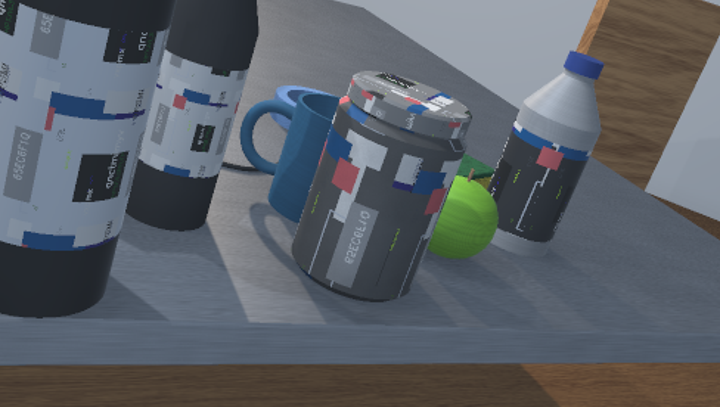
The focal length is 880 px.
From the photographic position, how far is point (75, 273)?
44.6 cm

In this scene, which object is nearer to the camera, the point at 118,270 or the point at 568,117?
the point at 118,270

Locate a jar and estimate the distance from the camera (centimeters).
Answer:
(379, 186), 54.2 centimeters

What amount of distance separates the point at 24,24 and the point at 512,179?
0.45m

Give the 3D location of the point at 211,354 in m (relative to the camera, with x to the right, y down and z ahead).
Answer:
(-0.086, 0.087, 0.504)

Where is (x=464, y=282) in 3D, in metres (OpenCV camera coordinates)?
(0.078, 0.059, 0.661)

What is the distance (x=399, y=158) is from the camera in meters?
0.54

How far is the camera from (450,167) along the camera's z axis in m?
0.55

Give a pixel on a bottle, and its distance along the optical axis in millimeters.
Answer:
(546, 158), 721 millimeters

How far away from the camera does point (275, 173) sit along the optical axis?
2.239 feet

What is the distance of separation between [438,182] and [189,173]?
161mm

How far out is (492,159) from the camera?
100.3 centimetres

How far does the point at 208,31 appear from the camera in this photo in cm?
53.2

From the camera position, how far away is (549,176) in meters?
0.73

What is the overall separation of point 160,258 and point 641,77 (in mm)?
1911

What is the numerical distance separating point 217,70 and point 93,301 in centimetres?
16.4

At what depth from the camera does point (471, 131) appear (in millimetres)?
1091
